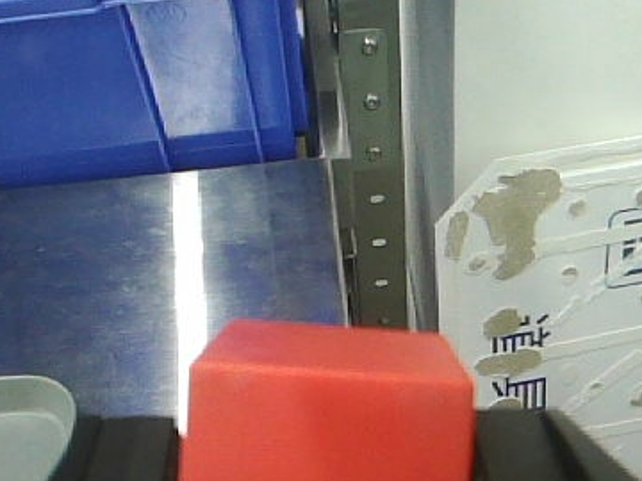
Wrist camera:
**Question:** Between the spot at pixel (312,168) and the sign plate at (605,282), which is further from where the shot was taken?
**Answer:** sign plate at (605,282)

**Question:** The spot at pixel (259,440) — depth? (Unit: inches) Number only.
**Answer:** 3.8

**Question:** Guess how far the spot at pixel (191,465) is from the lens. (Unit: inches) Number only.
**Answer:** 3.8

**Question:** what is distance of the spot at pixel (603,435) to the camera
(Unit: inches) Number only.
**Answer:** 44.0

**Question:** What's the 3D distance the sign plate at (605,282) to the spot at pixel (491,423)? (Unit: inches) Number only.
**Answer:** 35.8

